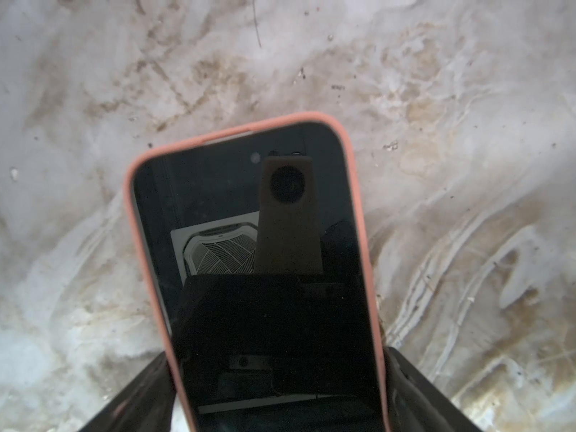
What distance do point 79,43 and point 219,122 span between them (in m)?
0.051

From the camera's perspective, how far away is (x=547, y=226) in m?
0.093

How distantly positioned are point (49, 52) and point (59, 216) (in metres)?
0.052

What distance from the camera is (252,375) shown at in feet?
0.282

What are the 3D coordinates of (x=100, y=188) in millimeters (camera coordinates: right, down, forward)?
(-68, -9, 85)

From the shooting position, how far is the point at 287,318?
0.085m

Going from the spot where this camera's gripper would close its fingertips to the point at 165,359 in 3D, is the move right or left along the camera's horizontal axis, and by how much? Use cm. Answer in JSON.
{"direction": "left", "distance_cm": 4.0}

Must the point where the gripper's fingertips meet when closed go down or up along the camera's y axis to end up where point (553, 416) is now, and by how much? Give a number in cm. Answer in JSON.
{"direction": "down", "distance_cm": 2.3}

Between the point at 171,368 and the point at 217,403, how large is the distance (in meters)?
0.021

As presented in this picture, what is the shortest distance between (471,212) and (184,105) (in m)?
0.108

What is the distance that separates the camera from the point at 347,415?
0.286ft

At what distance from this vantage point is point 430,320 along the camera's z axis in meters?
0.095

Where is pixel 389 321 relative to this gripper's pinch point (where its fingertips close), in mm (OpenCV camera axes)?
(44, -16, 3)

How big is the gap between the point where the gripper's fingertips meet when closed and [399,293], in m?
0.054

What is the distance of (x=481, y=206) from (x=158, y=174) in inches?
4.56

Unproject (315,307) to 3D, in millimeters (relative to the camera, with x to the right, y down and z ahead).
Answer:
(9, 30, 85)

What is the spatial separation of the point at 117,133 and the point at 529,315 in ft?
0.545

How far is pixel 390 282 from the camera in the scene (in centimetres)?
9.3

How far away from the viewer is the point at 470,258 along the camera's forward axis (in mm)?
93

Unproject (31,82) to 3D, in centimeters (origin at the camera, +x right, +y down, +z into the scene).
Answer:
(-8.7, -4.2, 8.1)

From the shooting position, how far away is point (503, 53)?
0.086 meters

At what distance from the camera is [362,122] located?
0.284 ft
